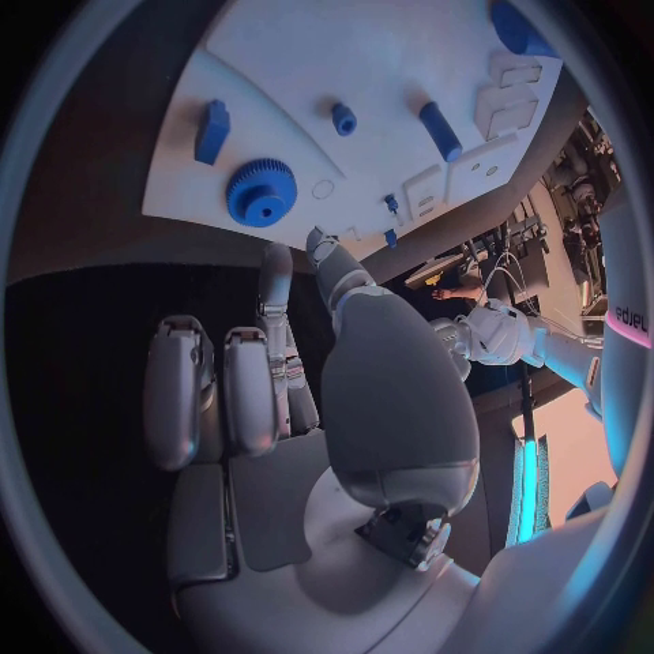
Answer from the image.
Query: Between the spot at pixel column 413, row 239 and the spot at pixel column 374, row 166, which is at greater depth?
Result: spot at pixel column 413, row 239
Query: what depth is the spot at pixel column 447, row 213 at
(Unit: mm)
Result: 294
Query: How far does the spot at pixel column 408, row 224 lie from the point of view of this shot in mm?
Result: 296
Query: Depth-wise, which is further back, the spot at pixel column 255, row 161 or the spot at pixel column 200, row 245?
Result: spot at pixel column 200, row 245
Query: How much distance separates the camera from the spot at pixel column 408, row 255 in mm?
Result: 496
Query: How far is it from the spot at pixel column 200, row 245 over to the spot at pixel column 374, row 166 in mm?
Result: 197
